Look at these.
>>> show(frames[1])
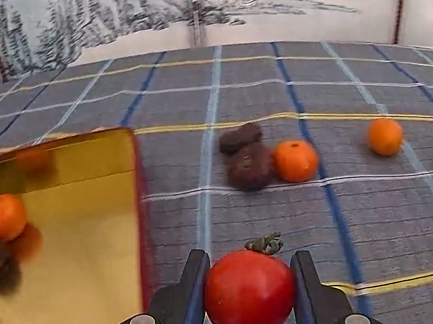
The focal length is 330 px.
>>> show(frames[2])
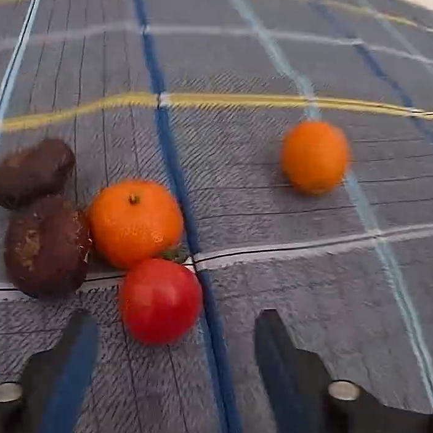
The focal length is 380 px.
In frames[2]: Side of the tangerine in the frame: left.
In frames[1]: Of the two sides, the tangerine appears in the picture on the right.
